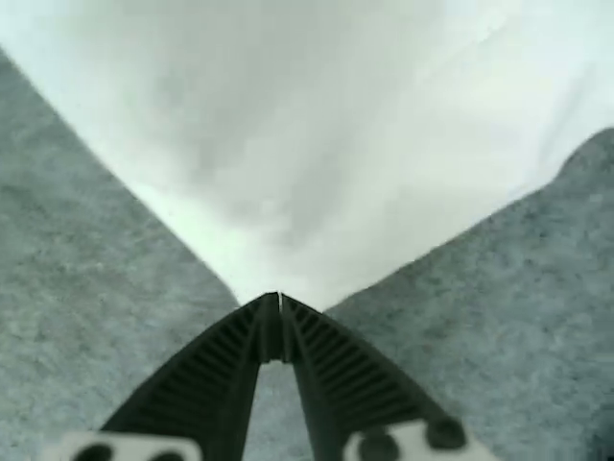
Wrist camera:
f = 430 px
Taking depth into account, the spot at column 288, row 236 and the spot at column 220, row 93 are 0.057 m apart.
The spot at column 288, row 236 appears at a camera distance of 0.167 m.
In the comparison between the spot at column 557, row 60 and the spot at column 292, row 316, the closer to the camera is the spot at column 292, row 316.
